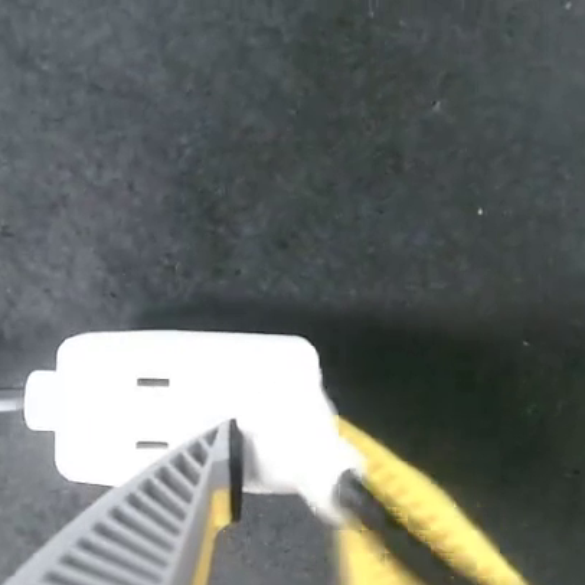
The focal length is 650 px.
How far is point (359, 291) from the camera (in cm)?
13.9
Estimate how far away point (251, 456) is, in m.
0.126
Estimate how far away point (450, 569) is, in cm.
8.6
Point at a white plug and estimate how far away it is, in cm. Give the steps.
Pixel: (124, 396)
Endpoints: (26, 384), (336, 432)
Size in the image = √((336 − 26)² + (432 − 384)²) = 314 px
Physical size ≈ 6.5 cm
Depth = focal length × physical size / size in the image = 650 × 6.5 / 314 = 13.5 cm
